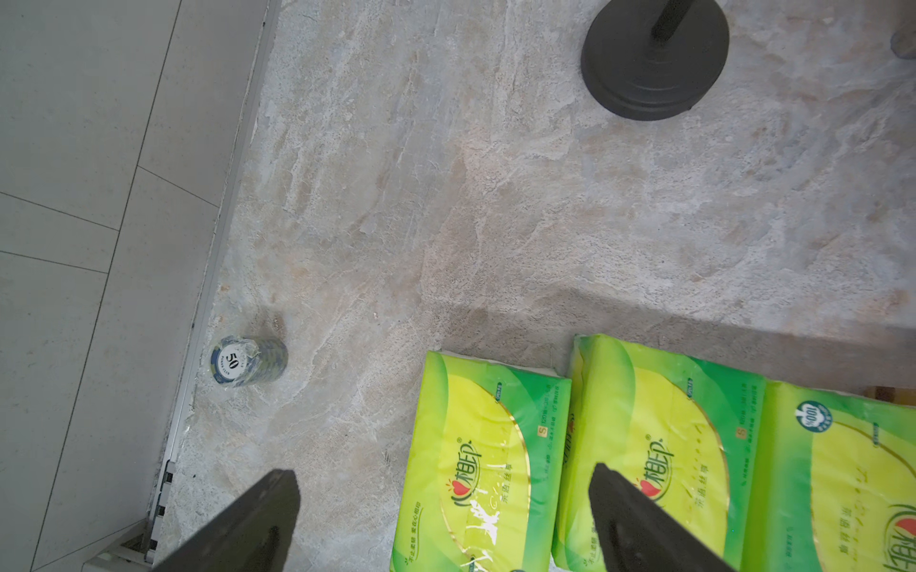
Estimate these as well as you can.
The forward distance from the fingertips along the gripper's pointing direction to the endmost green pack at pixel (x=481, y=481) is 2.5 in.
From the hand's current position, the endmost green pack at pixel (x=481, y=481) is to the right.
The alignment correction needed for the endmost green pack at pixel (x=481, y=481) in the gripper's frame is 0.9 in right and 3.5 in down.
